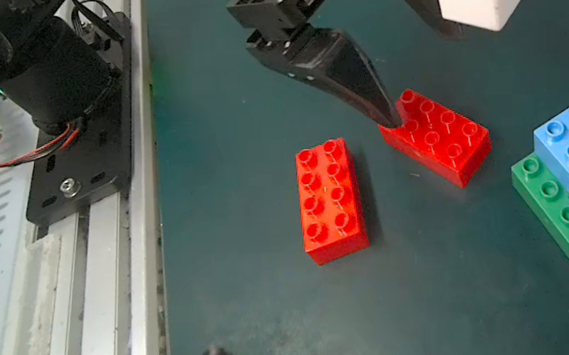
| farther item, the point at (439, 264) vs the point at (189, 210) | point at (189, 210) |
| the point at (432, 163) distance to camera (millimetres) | 285 |
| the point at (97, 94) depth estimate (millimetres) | 425 |
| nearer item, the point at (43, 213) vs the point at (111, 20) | point at (43, 213) |
